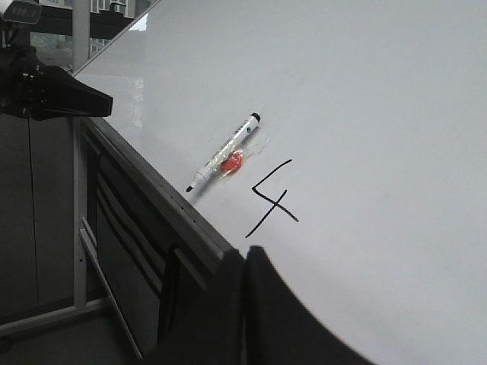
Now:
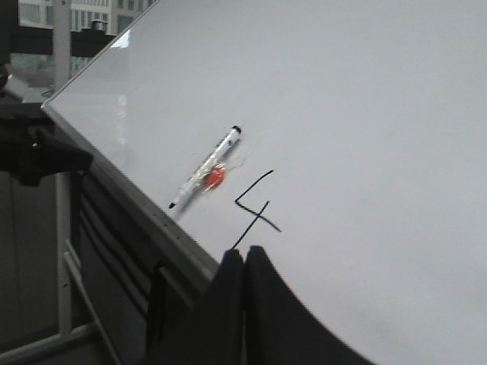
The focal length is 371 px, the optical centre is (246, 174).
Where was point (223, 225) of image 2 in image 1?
[239, 211]
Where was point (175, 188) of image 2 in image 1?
[192, 173]
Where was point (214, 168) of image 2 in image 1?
[232, 154]
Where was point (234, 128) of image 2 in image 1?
[253, 115]
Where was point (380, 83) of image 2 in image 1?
[404, 74]
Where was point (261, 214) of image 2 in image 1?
[279, 203]
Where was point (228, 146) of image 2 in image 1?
[247, 133]
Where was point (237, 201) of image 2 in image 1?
[255, 188]
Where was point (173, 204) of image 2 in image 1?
[190, 187]
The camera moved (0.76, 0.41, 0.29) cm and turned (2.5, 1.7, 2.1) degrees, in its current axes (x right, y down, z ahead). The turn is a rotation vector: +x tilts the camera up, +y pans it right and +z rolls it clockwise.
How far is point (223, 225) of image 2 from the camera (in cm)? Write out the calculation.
Match in image 1: (239, 211)
Lens distortion: small
With the camera's turn undone = (239, 211) rotated by (-2.5, -1.7, -2.1) degrees = (230, 228)
Parallax in x = 230 - 223 = 7 px, too small to triangulate
Estimated depth: about 40.8 cm
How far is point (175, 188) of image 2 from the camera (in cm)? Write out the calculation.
Match in image 1: (192, 173)
Lens distortion: small
With the camera's turn undone = (192, 173) rotated by (-2.5, -1.7, -2.1) degrees = (181, 191)
Parallax in x = 181 - 175 = 6 px, too small to triangulate
Estimated depth: about 48.7 cm
